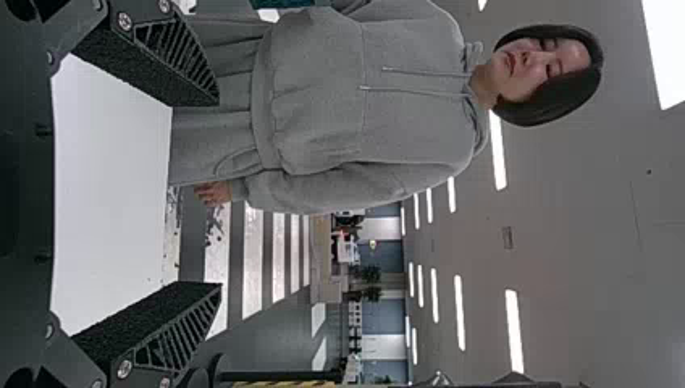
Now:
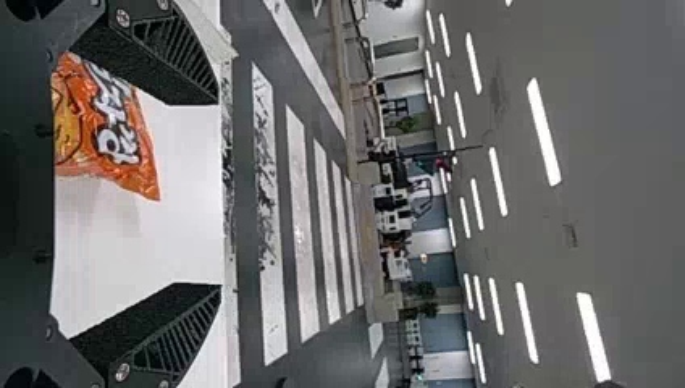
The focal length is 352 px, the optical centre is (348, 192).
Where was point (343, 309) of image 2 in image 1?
[288, 288]
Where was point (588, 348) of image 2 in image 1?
[509, 340]
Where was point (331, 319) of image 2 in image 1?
[275, 297]
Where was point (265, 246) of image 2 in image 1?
[213, 221]
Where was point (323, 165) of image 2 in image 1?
hidden
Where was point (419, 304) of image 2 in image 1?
[363, 288]
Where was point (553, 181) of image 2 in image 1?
[499, 186]
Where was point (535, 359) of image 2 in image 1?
[463, 347]
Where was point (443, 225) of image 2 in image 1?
[395, 214]
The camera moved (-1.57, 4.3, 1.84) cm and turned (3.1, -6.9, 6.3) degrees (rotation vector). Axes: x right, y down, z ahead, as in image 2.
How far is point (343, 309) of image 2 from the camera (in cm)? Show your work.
Match in image 1: (288, 288)
Lens distortion: small
Without the rotation = (288, 288) rotated by (-3.1, 6.9, -6.3) degrees = (342, 311)
Disparity in y = 311 - 309 = 2 px, too small to triangulate
Depth ~ 462.3 cm
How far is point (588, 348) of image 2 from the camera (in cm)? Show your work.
Match in image 1: (509, 340)
Lens distortion: small
Without the rotation = (509, 340) rotated by (-3.1, 6.9, -6.3) degrees = (587, 351)
Disparity in y = 351 - 348 = 3 px, too small to triangulate
Depth ~ 362.0 cm
